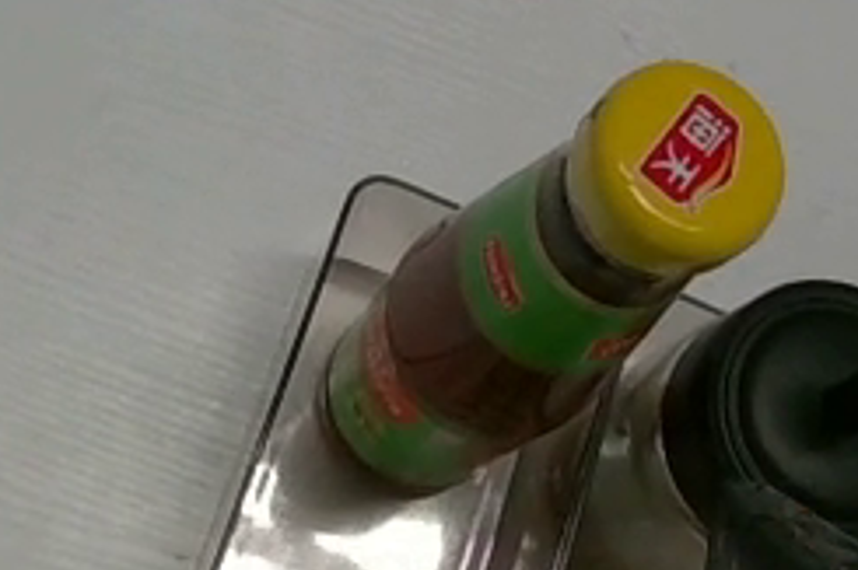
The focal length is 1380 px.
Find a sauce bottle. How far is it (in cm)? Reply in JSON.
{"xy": [523, 295], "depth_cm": 25.1}
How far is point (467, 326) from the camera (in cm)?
27.2
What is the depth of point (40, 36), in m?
0.397
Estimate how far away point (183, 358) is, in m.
0.384
